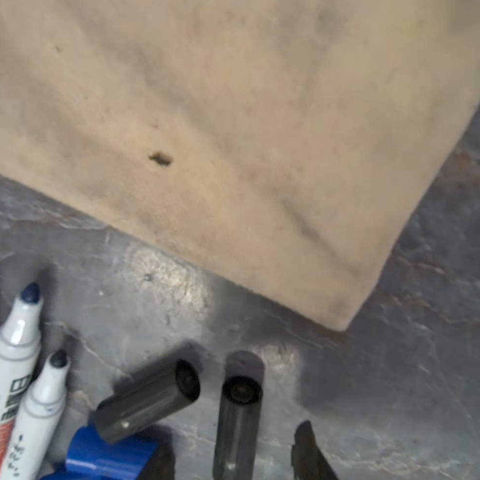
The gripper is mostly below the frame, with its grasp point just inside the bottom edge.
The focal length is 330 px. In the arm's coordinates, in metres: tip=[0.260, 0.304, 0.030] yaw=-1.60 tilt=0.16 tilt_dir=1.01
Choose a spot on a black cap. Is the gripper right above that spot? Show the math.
Black cap: at (237, 406)
Where the gripper would land: (234, 440)
Error right in the image ~ 0.000 m
Error up in the image ~ 0.012 m
Image right, in the arm's axes = (cos(yaw), sin(yaw)) = (cos(-1.60), sin(-1.60)) = (-0.029, -1.000)
Image up, in the arm's axes = (-sin(yaw), cos(yaw)) = (1.000, -0.029)
Move = error right * image right + error up * image up = 0.000 * (-0.029, -1.000) + 0.012 * (1.000, -0.029) = (0.012, 0.000) m
Target = tip + move = (0.260, 0.304) + (0.012, 0.000) = (0.272, 0.304) m
Length of the move = sqrt(0.012**2 + 0.000**2) = 0.012 m
Lined up (within 0.02 m)? 0.012 < 0.02, so yes
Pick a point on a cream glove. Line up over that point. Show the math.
Cream glove: at (167, 92)
Where the gripper would land: (234, 440)
Error right in the image ~ -0.017 m
Error up in the image ~ 0.090 m
Image right, in the arm's axes = (cos(yaw), sin(yaw)) = (cos(-1.60), sin(-1.60)) = (-0.029, -1.000)
Image up, in the arm's axes = (-sin(yaw), cos(yaw)) = (1.000, -0.029)
Move = error right * image right + error up * image up = -0.017 * (-0.029, -1.000) + 0.090 * (1.000, -0.029) = (0.090, 0.014) m
Target = tip + move = (0.260, 0.304) + (0.090, 0.014) = (0.350, 0.318) m
Length of the move = sqrt(0.090**2 + 0.014**2) = 0.091 m
Already lined up (within 0.02 m)? 0.091 >= 0.02, so no
